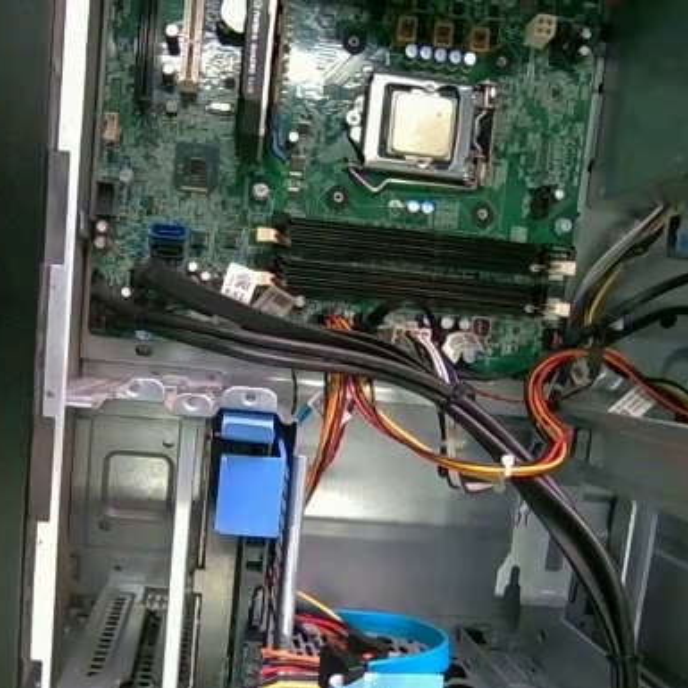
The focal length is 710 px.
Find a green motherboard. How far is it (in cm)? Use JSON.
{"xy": [399, 124], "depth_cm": 34.9}
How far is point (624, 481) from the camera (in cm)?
30.8
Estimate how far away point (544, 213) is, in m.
0.359
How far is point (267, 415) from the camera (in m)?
0.228
